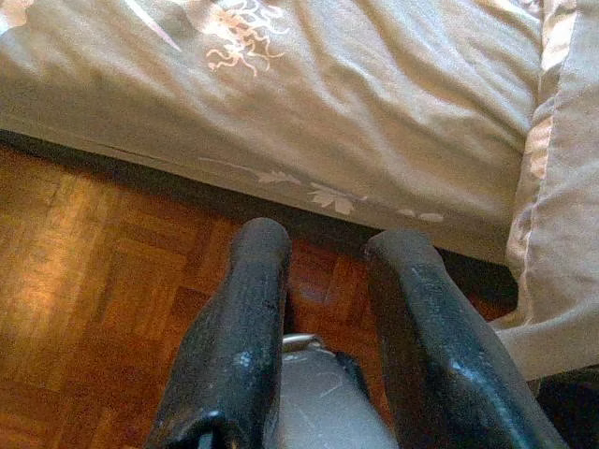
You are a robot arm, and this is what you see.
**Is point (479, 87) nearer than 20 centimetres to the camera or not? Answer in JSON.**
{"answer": false}

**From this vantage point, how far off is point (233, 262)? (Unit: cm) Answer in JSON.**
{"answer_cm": 8}

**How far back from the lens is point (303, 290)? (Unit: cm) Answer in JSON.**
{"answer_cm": 67}

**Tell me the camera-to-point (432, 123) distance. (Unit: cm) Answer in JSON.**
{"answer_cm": 27}

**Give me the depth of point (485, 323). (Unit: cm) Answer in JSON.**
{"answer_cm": 7}

